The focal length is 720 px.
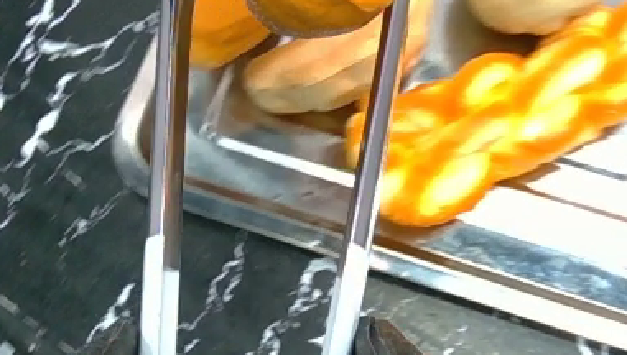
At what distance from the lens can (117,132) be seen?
37.1cm

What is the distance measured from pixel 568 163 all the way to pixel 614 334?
0.088 m

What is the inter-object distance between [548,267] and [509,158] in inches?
2.23

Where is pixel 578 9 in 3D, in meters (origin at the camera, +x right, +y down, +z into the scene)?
(0.125, -0.079, 0.352)

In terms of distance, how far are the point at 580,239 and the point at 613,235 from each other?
0.016m

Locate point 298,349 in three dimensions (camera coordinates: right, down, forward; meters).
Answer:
(-0.007, 0.083, 0.339)

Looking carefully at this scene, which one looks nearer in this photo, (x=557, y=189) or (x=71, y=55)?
(x=557, y=189)

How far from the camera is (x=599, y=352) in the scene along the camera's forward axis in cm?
33.4

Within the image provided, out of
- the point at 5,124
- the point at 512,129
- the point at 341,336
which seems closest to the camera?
the point at 341,336

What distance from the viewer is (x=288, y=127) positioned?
0.379m

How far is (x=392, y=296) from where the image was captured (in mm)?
347

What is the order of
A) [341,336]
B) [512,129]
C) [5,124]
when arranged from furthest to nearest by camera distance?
[5,124] > [512,129] > [341,336]

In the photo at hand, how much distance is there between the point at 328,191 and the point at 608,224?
0.455 feet

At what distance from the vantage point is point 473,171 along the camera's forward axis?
1.118 feet

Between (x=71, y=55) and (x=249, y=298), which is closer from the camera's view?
(x=249, y=298)

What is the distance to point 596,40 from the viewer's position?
1.169 ft

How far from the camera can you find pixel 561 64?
353 mm

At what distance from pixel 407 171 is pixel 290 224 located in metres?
0.062

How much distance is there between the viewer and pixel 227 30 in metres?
0.339

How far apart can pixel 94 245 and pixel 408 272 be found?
0.525 ft

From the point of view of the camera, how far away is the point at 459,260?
350mm

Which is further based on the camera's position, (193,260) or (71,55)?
(71,55)

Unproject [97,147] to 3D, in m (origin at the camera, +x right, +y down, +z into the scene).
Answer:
(-0.115, -0.016, 0.382)
